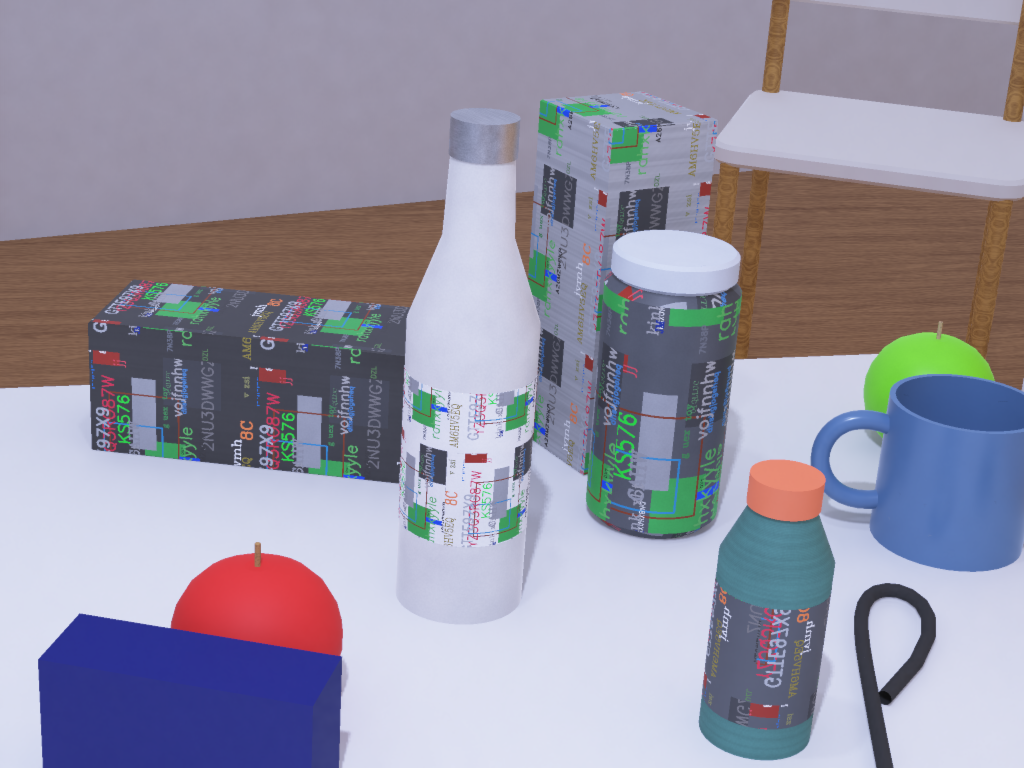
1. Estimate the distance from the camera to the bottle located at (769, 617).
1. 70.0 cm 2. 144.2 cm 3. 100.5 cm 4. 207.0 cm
1
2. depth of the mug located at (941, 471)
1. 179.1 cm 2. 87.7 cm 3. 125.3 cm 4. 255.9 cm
2
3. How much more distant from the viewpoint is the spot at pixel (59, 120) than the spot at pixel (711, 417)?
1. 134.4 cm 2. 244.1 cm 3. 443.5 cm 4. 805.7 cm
2
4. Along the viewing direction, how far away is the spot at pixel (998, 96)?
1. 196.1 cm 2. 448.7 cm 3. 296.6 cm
2
